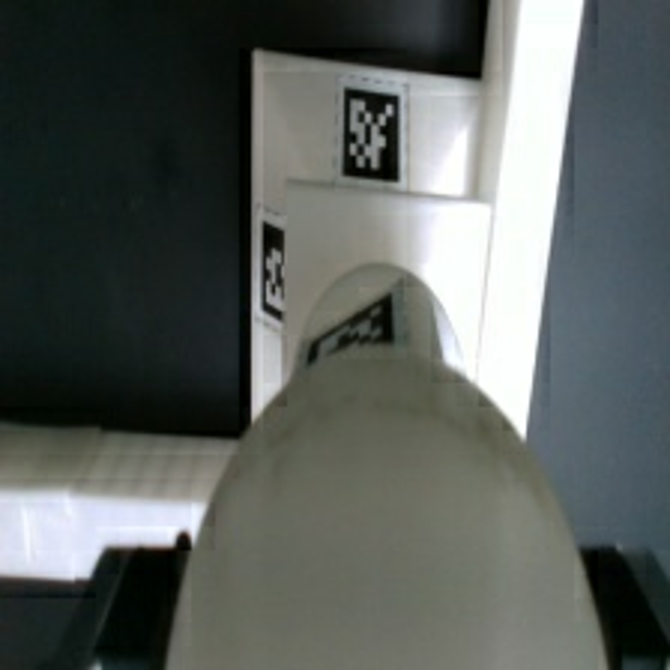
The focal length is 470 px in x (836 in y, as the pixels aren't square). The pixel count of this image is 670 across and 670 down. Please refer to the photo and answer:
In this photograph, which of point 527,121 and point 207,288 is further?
point 207,288

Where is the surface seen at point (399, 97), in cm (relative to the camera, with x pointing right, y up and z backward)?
(2.1, 4.7, -17.1)

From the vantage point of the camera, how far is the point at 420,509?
0.06 metres

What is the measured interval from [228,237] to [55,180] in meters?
0.07

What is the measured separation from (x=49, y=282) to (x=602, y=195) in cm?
22.4

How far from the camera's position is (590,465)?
0.22 meters

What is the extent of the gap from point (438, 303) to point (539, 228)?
5.9cm

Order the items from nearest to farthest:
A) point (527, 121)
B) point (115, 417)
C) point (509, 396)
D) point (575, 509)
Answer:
point (527, 121) → point (509, 396) → point (115, 417) → point (575, 509)

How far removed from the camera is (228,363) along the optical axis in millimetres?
200

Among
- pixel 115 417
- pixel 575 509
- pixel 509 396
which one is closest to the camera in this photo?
pixel 509 396

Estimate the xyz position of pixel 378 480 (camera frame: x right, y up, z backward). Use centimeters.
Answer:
(0.5, -1.2, -6.4)

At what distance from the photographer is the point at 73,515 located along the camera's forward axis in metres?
0.18

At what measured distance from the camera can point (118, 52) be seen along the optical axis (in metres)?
0.17

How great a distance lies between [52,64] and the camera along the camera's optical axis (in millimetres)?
174

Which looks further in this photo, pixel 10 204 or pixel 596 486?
pixel 596 486

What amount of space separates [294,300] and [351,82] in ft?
0.20

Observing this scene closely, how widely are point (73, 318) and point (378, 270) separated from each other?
0.14 meters

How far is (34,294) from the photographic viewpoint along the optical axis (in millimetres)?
190

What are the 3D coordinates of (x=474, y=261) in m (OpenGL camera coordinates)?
(0.037, 0.010, -0.130)

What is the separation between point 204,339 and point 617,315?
17.6 centimetres

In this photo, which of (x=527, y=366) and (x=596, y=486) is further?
(x=596, y=486)

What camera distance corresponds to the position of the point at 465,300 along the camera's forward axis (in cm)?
13.2

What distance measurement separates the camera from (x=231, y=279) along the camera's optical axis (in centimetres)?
19.3
